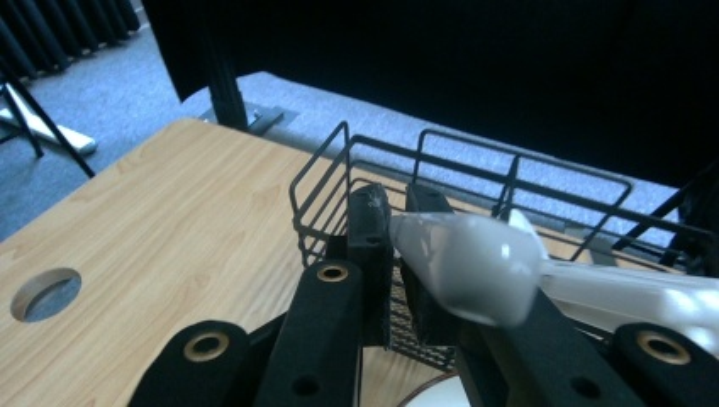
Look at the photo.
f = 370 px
Q: The spot at pixel column 111, row 238 and the spot at pixel column 270, row 60: which of them is farther from the lens?
A: the spot at pixel column 270, row 60
Q: what's the gap in depth from the spot at pixel column 226, row 206 to the spot at pixel column 300, row 109
Roughly is fine.
A: 1215 mm
Q: Would the spot at pixel column 672, row 50 be farther from the viewpoint than the spot at pixel column 43, row 258? Answer yes or no.
A: yes
Q: If I'm looking through this camera, how far away is the spot at pixel column 70, row 124? Roughly is fine.
A: 1477 mm
Q: Estimate the distance that separates the spot at pixel column 43, row 258 and the spot at pixel column 226, row 206. Roughly is fine.
A: 160 mm
